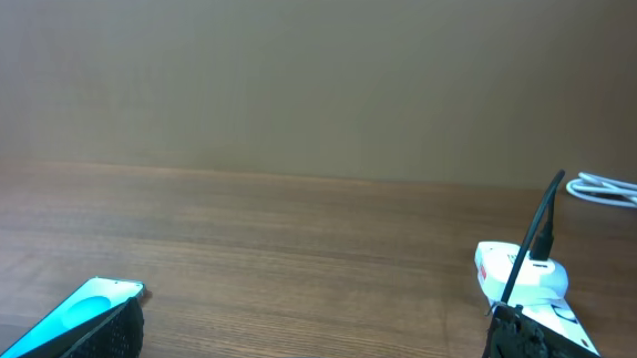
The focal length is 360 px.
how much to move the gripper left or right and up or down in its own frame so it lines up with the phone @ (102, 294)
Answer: To line the gripper up with the phone @ (102, 294) in its own frame, it should move 8.5 inches to the left and 6.8 inches down.
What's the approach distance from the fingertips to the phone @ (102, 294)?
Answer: The phone @ (102, 294) lies ahead of the gripper tips, along the gripper axis, by 8.2 inches.
